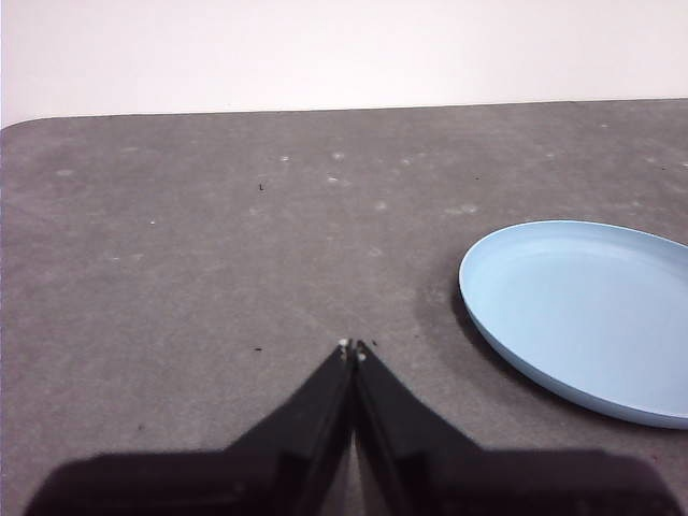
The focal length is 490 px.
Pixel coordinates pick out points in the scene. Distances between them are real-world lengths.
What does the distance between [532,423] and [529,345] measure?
0.188ft

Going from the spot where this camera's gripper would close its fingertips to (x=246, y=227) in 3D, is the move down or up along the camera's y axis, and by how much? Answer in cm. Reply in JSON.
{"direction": "up", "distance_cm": 5.5}

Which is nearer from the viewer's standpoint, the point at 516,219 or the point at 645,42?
the point at 516,219

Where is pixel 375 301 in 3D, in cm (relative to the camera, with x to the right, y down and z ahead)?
(1.7, 3.1, 35.1)

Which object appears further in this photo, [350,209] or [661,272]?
[350,209]

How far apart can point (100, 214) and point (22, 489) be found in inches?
11.24

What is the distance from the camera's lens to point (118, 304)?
34.1cm

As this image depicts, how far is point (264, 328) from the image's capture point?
1.061 feet

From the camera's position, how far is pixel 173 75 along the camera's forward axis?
27.79 inches

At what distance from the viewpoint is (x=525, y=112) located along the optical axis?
0.767 meters

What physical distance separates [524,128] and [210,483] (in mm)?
726

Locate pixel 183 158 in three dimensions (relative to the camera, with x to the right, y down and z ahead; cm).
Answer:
(-19.9, -11.8, 57.6)

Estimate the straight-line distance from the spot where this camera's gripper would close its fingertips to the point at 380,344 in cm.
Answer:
18.3

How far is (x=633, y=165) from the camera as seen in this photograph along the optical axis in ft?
1.929

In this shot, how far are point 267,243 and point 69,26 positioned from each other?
1.594 feet

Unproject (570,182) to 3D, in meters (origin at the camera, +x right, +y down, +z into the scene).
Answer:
(0.240, -0.084, 0.540)

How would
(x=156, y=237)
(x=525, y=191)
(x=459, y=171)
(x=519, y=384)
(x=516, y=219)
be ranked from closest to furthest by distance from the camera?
(x=519, y=384) < (x=156, y=237) < (x=516, y=219) < (x=525, y=191) < (x=459, y=171)

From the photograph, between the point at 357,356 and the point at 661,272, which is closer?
the point at 357,356

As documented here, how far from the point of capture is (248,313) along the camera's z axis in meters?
0.336

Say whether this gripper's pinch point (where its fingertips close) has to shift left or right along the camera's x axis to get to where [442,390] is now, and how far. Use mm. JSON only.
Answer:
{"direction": "right", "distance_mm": 52}

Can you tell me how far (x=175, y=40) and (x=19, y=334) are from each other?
20.22 inches

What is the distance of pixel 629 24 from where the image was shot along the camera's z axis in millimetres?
776

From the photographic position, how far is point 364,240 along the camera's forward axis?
16.70 inches

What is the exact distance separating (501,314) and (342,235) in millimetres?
159

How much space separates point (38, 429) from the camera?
0.252m

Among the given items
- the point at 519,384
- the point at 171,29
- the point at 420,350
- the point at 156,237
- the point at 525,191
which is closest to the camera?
the point at 519,384

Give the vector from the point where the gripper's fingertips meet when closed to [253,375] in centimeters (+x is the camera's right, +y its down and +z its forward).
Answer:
(-5.8, 4.2, 15.5)
